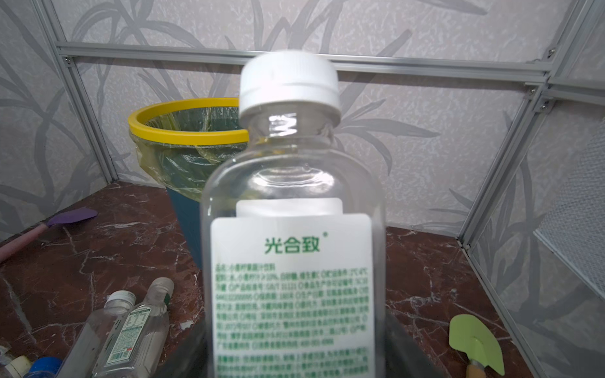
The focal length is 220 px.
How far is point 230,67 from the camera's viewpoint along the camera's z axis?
0.57 metres

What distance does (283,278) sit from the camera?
2.62 inches

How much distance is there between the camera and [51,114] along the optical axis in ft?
2.03

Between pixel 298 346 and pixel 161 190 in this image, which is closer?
pixel 298 346

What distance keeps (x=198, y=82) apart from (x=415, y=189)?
0.67m

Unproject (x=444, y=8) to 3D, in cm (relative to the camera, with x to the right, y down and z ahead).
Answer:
(28.0, -33.5, 44.6)

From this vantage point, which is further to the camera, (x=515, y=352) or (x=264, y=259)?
(x=515, y=352)

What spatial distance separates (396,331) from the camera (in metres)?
0.08

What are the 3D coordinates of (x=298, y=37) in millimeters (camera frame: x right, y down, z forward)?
(-11, -332, 513)

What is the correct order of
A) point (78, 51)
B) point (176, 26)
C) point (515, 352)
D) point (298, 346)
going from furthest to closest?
point (78, 51) → point (176, 26) → point (515, 352) → point (298, 346)

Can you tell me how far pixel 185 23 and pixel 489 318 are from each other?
2.955 feet

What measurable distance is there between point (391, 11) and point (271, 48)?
27.2cm

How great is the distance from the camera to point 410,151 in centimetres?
58.2

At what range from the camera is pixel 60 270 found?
0.45 m

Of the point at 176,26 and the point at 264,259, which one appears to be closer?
the point at 264,259

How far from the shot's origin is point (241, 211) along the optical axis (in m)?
0.07

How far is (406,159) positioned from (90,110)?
3.242 ft

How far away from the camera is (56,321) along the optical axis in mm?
367

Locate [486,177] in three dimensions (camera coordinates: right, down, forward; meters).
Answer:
(0.460, -0.027, 0.568)

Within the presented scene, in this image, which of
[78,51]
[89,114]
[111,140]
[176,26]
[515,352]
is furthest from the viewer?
[111,140]

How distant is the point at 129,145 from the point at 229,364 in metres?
0.91

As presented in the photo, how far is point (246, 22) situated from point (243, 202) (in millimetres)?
596

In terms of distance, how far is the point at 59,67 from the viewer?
61.7 cm
